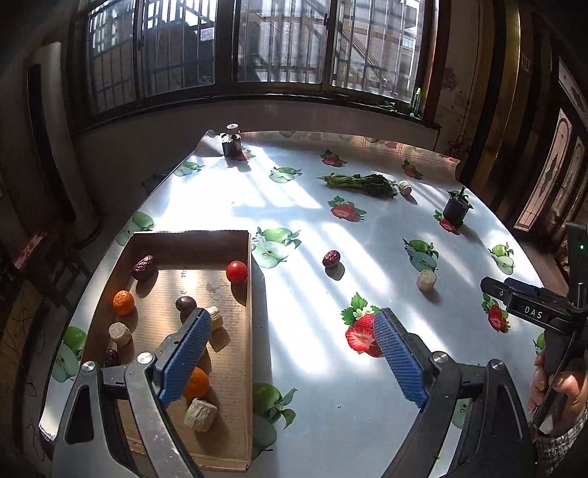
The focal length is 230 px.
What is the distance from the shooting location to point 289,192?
0.476 m

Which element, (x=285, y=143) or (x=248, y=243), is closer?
(x=248, y=243)

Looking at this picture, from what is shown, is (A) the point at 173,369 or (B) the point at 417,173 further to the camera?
(B) the point at 417,173

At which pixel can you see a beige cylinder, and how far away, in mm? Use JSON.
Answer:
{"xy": [426, 280], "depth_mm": 293}

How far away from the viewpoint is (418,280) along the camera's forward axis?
30.7 cm

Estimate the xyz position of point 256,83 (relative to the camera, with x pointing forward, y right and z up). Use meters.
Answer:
(1.093, -0.219, 0.993)

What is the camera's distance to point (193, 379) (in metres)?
0.173

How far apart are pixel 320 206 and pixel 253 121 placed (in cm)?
100.1

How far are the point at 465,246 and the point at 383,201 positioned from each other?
0.220 meters

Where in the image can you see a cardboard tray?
(248,279)

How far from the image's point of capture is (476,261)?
0.358 metres

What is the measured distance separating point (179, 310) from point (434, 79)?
1609 millimetres

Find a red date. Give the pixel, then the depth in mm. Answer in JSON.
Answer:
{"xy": [330, 258], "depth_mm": 317}

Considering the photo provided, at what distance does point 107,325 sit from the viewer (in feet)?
0.693

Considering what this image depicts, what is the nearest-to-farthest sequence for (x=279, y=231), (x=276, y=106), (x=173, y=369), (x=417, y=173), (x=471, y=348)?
(x=173, y=369), (x=471, y=348), (x=279, y=231), (x=417, y=173), (x=276, y=106)

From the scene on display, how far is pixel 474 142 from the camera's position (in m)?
1.015

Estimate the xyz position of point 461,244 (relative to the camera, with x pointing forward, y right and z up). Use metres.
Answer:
(0.393, 0.367, 0.006)

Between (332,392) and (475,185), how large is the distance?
1.541 meters

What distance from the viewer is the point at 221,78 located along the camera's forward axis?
3.468 ft

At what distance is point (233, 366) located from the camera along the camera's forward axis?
215 millimetres
